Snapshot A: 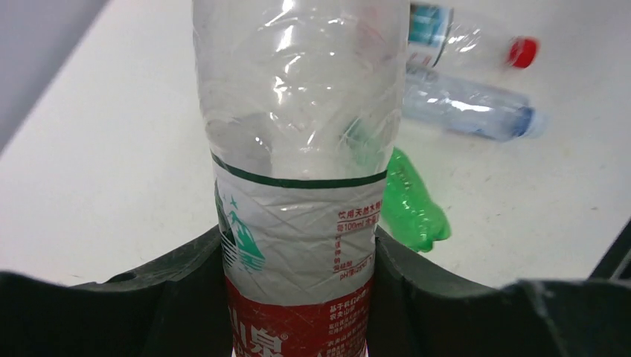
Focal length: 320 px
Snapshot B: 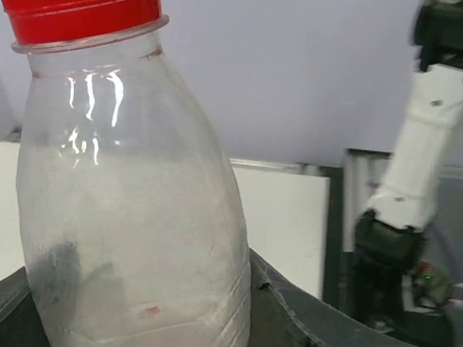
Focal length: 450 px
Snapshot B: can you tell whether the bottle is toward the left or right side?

Left.

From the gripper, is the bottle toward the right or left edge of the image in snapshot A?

Right.

